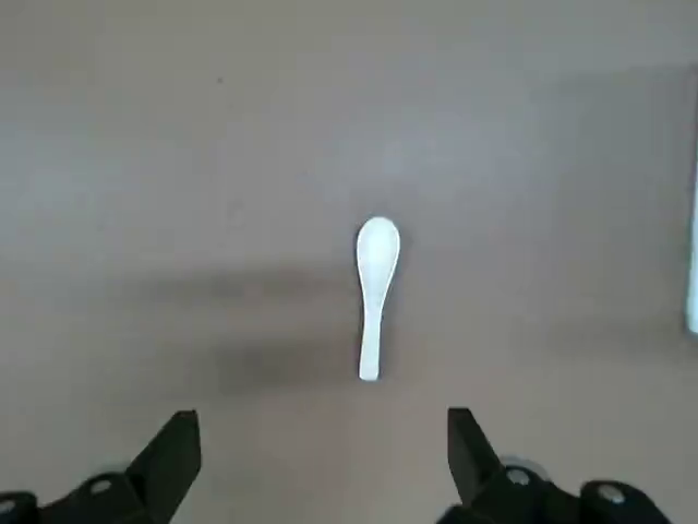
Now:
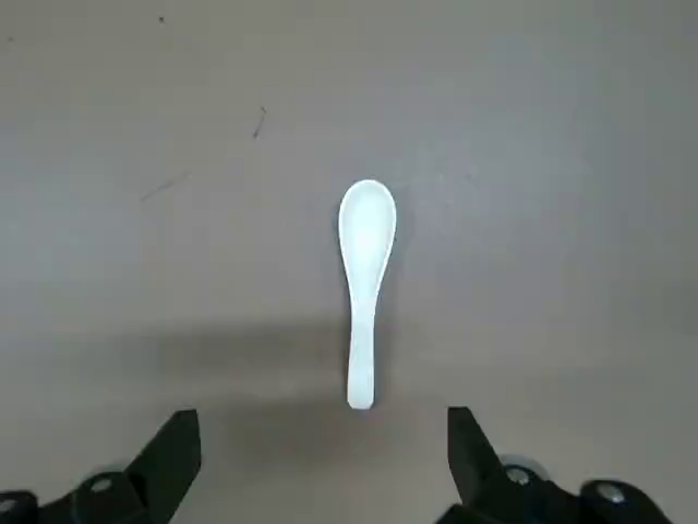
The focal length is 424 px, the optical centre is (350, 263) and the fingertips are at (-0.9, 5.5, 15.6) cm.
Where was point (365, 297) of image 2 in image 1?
[375, 305]
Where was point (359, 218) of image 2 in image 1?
[372, 247]
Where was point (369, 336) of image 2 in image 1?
[376, 333]
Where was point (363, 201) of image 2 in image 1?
[376, 233]
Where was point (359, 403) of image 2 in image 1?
[367, 375]
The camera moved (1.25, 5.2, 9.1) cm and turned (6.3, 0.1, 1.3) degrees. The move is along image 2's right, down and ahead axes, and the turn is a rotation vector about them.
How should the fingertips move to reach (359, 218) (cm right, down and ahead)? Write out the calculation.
In image 1: (372, 247)
Lens distortion: small
Without the rotation = (372, 247) rotated by (-6.3, -0.1, -1.3) degrees = (371, 293)
Shift in y = 293 − 218 = 75 px
Pixels from centre = 293 − 263 = 30 px
Depth = (focal length × move down − pixels from centre × move ahead) / shift = (424 × 5.2 − 30 × 9.1) / 75 = (2204.8 − 273) / 75 = 1931.8 / 75 = 25.8 cm
Right of the camera = (x − centre x) × depth / focal length = (359 − 350) × 25.8 / 424 = 0.5 cm
Down from the camera = (y − centre y) × depth / focal length = (218 − 263) × 25.8 / 424 = -2.7 cm
Offset = (right, down, depth) − fingertips = (0.5, -2.7, 25.8) − (-0.9, 5.5, 15.6) = (1.4, -8.2, 10.2) cm
Between the fingers? no
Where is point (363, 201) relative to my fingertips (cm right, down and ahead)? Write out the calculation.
In image 1: (376, 233)
Lens distortion: small
Without the rotation = (376, 233) rotated by (-6.3, -0.1, -1.3) degrees = (375, 279)
Shift in y = 279 − 201 = 78 px
Pixels from centre = 279 − 263 = 16 px
Depth = (focal length × move down − pixels from centre × move ahead) / shift = (424 × 5.2 − 16 × 9.1) / 78 = (2204.8 − 145.6) / 78 = 2059.2 / 78 = 26.4 cm
Right of the camera = (x − centre x) × depth / focal length = (363 − 350) × 26.4 / 424 = 0.8 cm
Down from the camera = (y − centre y) × depth / focal length = (201 − 263) × 26.4 / 424 = -3.9 cm
Offset = (right, down, depth) − fingertips = (0.8, -3.9, 26.4) − (-0.9, 5.5, 15.6) = (1.7, -9.4, 10.8) cm
Between the fingers? no
